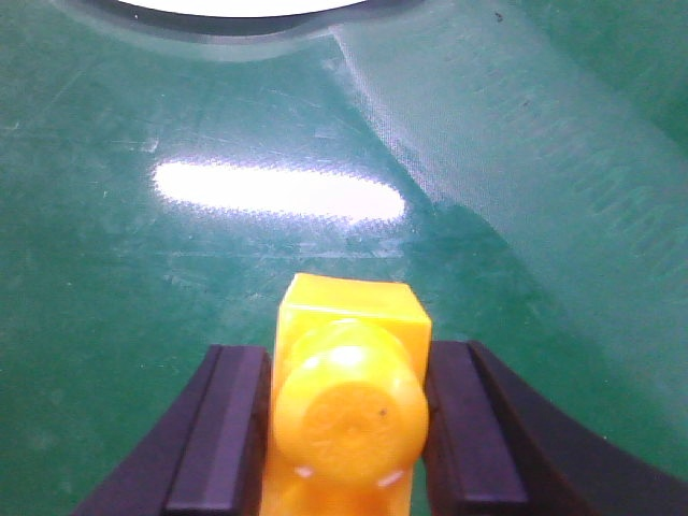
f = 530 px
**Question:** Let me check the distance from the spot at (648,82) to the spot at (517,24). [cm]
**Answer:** 12.1

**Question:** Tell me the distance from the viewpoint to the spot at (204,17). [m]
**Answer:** 0.468

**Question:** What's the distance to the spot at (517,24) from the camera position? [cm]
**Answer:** 48.1

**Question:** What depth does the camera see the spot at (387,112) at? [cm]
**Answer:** 42.7

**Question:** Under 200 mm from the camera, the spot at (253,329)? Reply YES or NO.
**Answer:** NO

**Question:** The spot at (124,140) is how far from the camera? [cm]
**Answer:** 40.3

